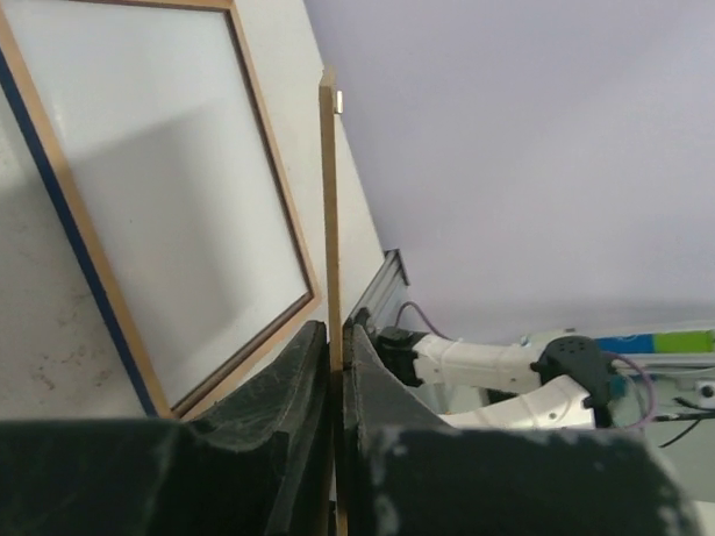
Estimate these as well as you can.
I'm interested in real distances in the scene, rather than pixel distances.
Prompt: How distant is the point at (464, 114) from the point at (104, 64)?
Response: 24 in

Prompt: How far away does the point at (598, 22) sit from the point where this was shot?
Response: The depth is 30 in.

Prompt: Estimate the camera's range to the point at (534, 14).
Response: Somewhere near 31 in.

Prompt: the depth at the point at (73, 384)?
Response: 17 in, roughly.

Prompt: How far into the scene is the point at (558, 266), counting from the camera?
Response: Depth: 39 in.

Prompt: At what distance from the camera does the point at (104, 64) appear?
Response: 19 in or so.

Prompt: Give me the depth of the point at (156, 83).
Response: Its depth is about 22 in.

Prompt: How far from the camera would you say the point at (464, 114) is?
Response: It's about 36 in away.

